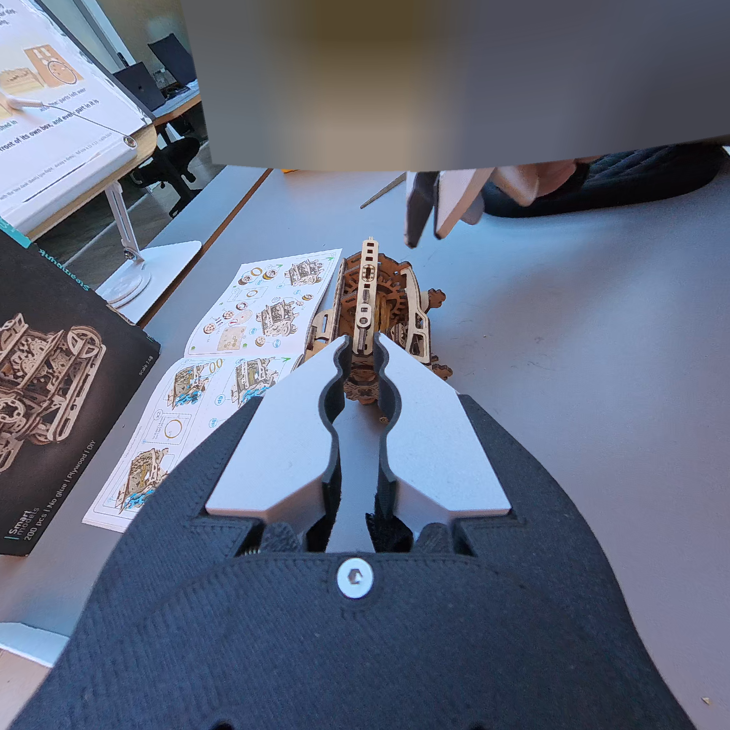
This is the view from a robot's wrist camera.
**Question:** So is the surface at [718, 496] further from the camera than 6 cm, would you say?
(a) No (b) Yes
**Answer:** b

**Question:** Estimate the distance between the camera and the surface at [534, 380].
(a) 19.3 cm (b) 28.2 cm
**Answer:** a

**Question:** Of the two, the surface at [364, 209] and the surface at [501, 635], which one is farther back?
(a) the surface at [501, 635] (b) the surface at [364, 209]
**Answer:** b

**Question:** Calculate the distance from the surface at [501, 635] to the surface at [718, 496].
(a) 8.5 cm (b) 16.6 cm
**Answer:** b

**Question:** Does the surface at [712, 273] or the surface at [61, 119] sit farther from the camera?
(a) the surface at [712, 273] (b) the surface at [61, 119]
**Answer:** b

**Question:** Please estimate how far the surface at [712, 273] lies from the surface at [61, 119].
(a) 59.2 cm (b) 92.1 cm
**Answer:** a

